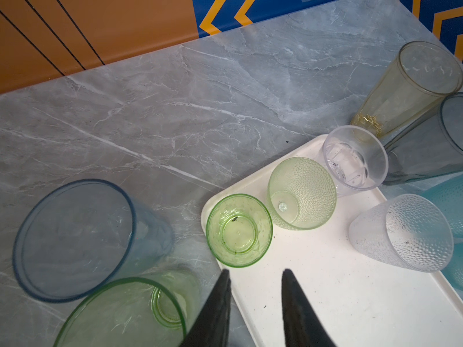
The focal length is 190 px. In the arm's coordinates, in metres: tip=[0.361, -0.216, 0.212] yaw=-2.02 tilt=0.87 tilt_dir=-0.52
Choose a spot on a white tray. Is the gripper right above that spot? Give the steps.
White tray: pixel (378, 304)
Where the gripper would land: (245, 269)
Gap right in the picture: about 0.191 m
Gap up in the picture: about -0.047 m
Picture right, in the arm's axes = (cos(yaw), sin(yaw)) = (cos(-2.02), sin(-2.02)) = (-0.434, -0.901)
Picture up, in the arm's axes = (-sin(yaw), cos(yaw)) = (0.901, -0.434)
Move = gap right * picture right + gap up * picture up = 0.191 * (-0.434, -0.901) + (-0.047) * (0.901, -0.434) = (-0.125, -0.152) m
Target = tip + move = (0.361, -0.216) + (-0.125, -0.152) = (0.236, -0.368) m
Distance to move = sqrt((-0.125)^2 + (-0.152)^2) = 0.197 m
Lined up (within 0.02 m)? 0.197 >= 0.02, so no
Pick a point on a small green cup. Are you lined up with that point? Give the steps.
Small green cup: pixel (239, 227)
Where the gripper would land: (245, 269)
Gap right in the picture: about -0.006 m
Gap up in the picture: about 0.050 m
Picture right, in the arm's axes = (cos(yaw), sin(yaw)) = (cos(-2.02), sin(-2.02)) = (-0.434, -0.901)
Picture up, in the arm's axes = (-sin(yaw), cos(yaw)) = (0.901, -0.434)
Move = gap right * picture right + gap up * picture up = -0.006 * (-0.434, -0.901) + 0.050 * (0.901, -0.434) = (0.048, -0.016) m
Target = tip + move = (0.361, -0.216) + (0.048, -0.016) = (0.409, -0.232) m
Distance to move = sqrt(0.048^2 + (-0.016)^2) = 0.051 m
Lined up (within 0.02 m)? 0.051 >= 0.02, so no
